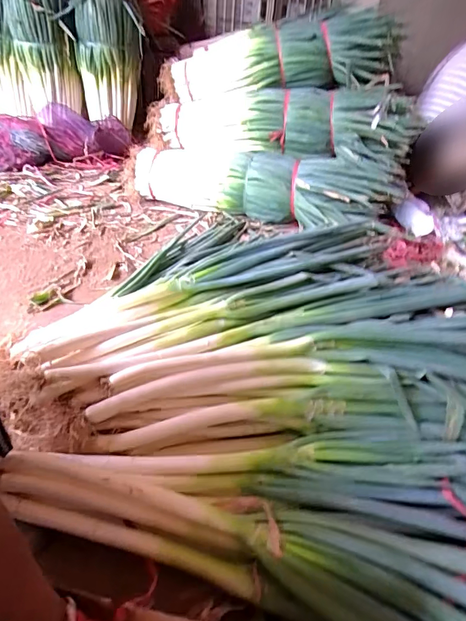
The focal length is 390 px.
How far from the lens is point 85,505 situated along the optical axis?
476 millimetres

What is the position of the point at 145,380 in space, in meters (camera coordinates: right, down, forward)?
(-0.129, 0.103, 0.569)

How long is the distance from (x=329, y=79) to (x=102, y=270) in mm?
1130

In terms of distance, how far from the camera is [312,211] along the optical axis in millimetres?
1264

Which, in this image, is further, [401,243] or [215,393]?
[401,243]

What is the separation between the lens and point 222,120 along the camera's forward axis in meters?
1.327

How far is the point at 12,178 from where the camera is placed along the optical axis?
5.190ft

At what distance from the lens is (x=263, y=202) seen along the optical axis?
50.69 inches

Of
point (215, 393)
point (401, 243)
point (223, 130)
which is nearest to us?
point (215, 393)

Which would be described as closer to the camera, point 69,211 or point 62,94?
point 69,211

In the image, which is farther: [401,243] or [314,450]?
[401,243]

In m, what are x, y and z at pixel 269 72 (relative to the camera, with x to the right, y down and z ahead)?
(0.135, -0.889, 1.440)

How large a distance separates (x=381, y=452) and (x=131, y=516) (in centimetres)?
34.5

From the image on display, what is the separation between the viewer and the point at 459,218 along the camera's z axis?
1.430 meters

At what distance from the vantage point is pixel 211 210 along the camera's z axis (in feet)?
4.508

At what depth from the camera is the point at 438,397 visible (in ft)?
1.945

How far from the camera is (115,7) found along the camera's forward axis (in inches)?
80.13

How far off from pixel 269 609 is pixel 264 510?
0.323ft

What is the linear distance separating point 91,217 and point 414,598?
1.268 m

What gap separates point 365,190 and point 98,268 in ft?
2.666

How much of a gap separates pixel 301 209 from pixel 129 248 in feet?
1.858

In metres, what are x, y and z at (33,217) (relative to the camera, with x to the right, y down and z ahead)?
(-0.646, -0.302, 1.248)

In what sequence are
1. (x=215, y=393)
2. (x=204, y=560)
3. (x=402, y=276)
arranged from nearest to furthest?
(x=204, y=560), (x=215, y=393), (x=402, y=276)
